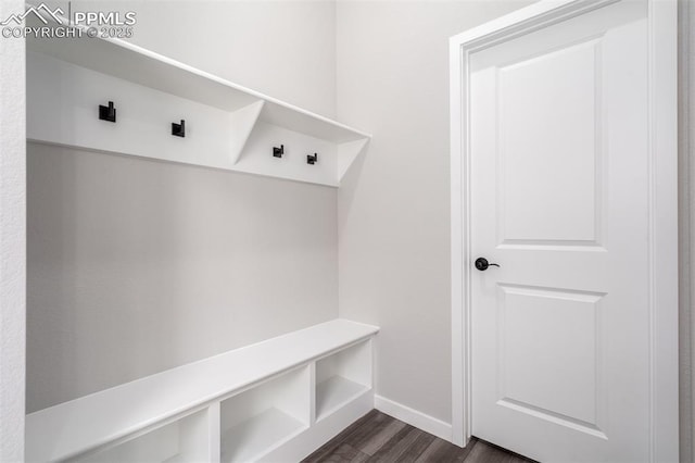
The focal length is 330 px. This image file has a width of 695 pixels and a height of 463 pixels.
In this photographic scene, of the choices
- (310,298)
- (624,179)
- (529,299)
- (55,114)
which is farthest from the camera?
(310,298)

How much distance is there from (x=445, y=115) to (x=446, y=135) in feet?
0.32

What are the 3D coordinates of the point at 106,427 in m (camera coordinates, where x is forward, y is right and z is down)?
(0.99, -0.72, 0.59)

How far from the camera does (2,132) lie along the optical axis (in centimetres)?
70

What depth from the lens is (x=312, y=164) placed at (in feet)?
6.32

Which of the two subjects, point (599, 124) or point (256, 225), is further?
point (256, 225)

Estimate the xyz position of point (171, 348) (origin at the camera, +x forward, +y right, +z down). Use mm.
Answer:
(1356, -727, 481)

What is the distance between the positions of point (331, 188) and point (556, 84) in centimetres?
126

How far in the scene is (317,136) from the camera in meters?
1.92

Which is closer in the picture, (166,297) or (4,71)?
(4,71)

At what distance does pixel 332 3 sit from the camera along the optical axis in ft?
6.91

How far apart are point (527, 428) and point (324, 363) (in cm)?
108

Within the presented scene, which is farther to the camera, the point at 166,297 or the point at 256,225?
the point at 256,225

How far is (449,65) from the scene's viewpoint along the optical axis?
1621 millimetres

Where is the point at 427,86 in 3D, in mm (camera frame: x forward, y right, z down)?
(1708, 414, -752)

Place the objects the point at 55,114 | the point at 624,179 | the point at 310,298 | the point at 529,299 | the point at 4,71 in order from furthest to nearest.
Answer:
the point at 310,298 > the point at 529,299 > the point at 624,179 > the point at 55,114 > the point at 4,71

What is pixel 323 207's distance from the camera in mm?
2035

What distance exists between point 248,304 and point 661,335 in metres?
1.65

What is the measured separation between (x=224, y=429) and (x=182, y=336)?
19.4 inches

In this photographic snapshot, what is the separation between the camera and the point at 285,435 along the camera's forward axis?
1.46 m

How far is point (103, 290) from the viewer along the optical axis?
3.92 ft

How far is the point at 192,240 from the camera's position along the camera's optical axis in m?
1.43

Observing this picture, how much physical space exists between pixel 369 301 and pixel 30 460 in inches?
58.3
